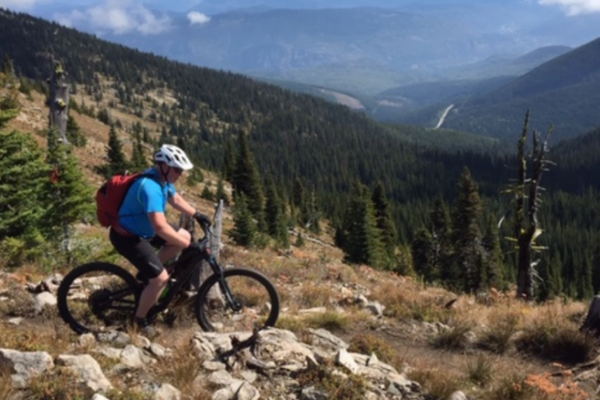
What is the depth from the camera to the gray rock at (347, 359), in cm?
663.7
